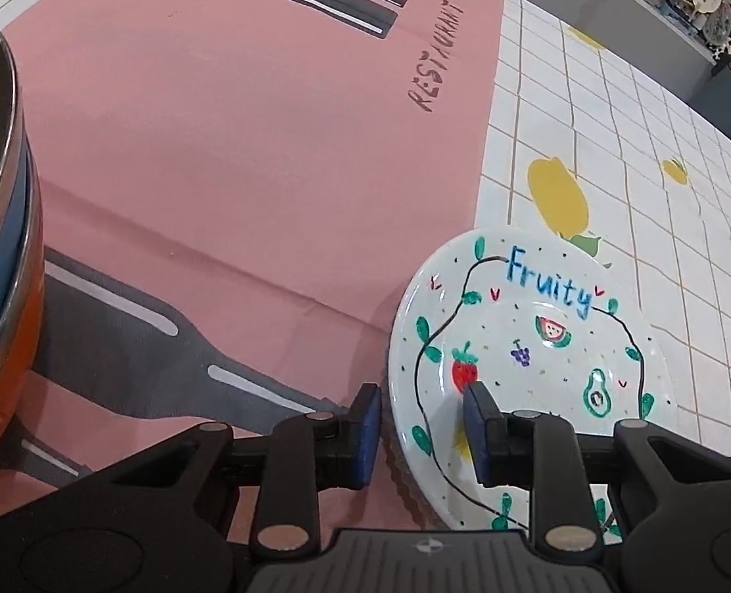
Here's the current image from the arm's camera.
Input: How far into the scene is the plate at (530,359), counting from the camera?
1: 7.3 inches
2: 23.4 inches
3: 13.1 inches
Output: 1: 7.3 inches
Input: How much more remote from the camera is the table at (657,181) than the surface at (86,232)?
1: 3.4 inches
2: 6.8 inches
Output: 2: 6.8 inches
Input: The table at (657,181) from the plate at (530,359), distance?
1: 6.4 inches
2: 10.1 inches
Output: 2: 10.1 inches
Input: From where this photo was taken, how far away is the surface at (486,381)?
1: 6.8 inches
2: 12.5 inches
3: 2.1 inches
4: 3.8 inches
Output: 1: 6.8 inches
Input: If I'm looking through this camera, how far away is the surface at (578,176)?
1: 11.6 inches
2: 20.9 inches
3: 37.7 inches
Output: 1: 11.6 inches
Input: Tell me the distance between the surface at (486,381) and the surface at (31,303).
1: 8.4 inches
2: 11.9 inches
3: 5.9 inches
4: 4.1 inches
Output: 3: 5.9 inches
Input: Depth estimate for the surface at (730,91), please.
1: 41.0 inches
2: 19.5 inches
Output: 1: 41.0 inches
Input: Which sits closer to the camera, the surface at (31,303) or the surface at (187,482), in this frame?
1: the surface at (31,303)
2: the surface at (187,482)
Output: 2: the surface at (187,482)
